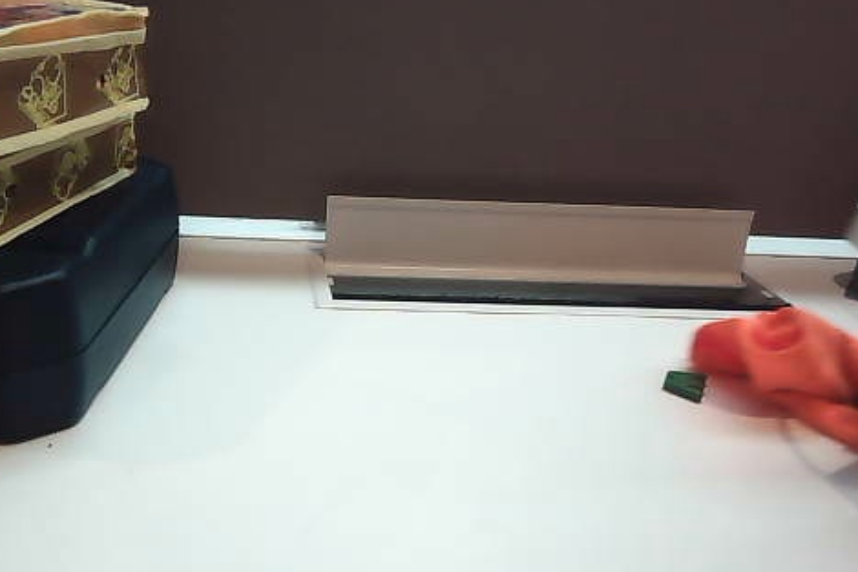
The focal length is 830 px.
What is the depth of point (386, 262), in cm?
70.8
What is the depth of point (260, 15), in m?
0.654
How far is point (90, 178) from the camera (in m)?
0.512
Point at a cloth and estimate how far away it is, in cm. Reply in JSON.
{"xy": [787, 360], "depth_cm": 48.7}
